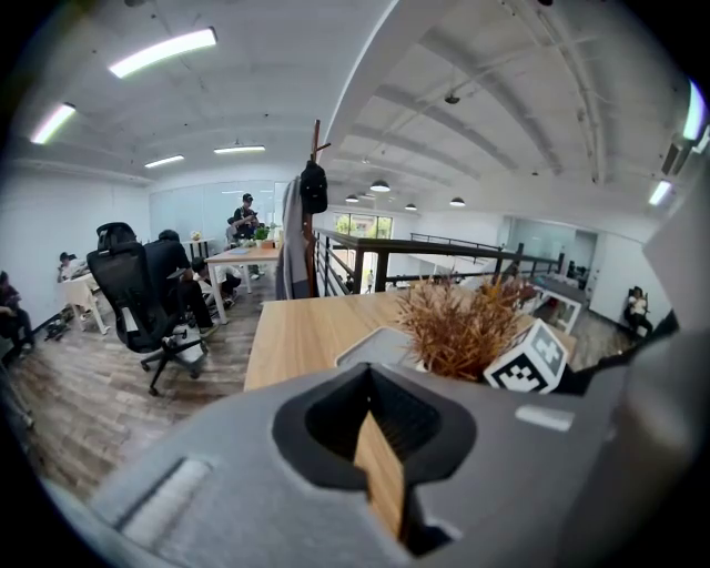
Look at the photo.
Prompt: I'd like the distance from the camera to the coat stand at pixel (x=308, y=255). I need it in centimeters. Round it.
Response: 97 cm.

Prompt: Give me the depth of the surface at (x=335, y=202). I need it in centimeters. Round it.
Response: 559 cm.

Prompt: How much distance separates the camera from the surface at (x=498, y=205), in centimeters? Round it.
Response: 427 cm.

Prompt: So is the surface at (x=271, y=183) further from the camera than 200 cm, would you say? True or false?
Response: True.

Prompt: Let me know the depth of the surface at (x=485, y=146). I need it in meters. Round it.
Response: 2.87 m.

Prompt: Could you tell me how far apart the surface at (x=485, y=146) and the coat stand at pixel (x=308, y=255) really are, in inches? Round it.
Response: 196 in.

